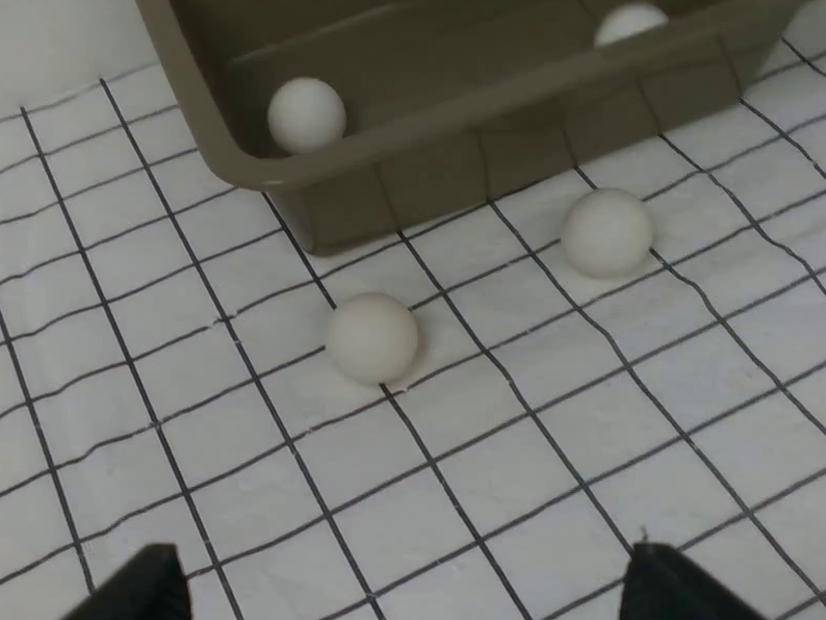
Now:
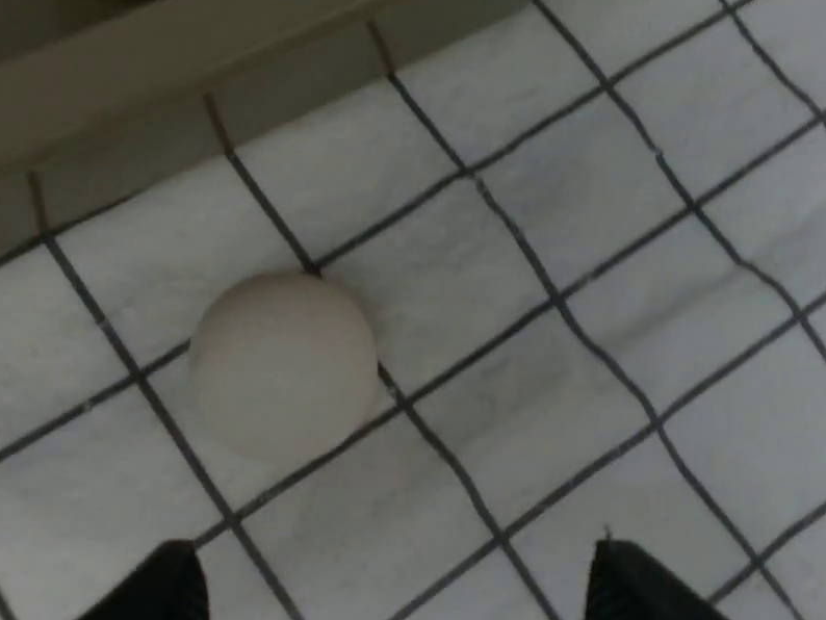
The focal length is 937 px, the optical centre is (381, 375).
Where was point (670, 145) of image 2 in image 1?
[823, 158]
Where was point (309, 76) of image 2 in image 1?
[620, 120]
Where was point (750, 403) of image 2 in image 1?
out of view
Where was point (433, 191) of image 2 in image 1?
[684, 180]
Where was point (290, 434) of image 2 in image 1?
[609, 261]
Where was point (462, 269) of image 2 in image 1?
[700, 213]
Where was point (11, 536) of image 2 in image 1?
[476, 311]
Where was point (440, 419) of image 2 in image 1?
[687, 275]
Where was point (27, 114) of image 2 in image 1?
[524, 88]
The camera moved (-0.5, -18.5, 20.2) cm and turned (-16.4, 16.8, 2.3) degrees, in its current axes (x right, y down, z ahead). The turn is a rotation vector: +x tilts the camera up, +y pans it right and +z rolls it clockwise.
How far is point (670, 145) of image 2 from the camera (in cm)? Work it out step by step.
In image 1: (823, 158)
Lens distortion: small
With the camera's turn undone = (823, 158) rotated by (16.4, -16.8, -2.3) degrees = (535, -132)
Shift in y = -132 - 145 = -277 px
Pixels from centre = -132 - 375 = -507 px
Depth = (focal length * move down - pixels from centre * move ahead) / shift = (937 * (-18.5) - (-507) * 20.2) / (-277) = (-17334.5 - (-10241.4)) / (-277) = -7093.1 / (-277) = 25.6 cm
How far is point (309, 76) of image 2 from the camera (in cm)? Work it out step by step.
In image 1: (620, 120)
Lens distortion: small
With the camera's turn undone = (620, 120) rotated by (16.4, -16.8, -2.3) degrees = (334, -195)
Shift in y = -195 - 76 = -271 px
Pixels from centre = -195 - 375 = -570 px
Depth = (focal length * move down - pixels from centre * move ahead) / shift = (937 * (-18.5) - (-570) * 20.2) / (-271) = (-17334.5 - (-11514)) / (-271) = -5820.5 / (-271) = 21.5 cm
